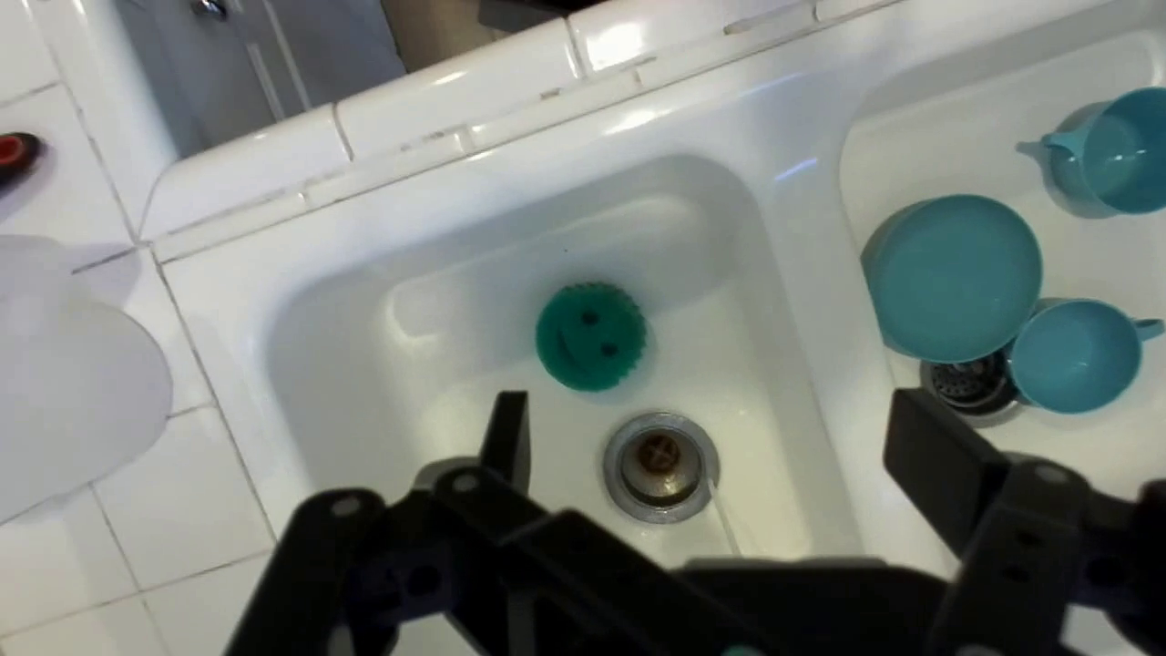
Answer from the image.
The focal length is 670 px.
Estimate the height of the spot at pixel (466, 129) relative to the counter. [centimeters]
0.0
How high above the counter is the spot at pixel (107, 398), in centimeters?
3.8
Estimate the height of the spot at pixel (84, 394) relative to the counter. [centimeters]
5.3
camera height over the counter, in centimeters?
42.6
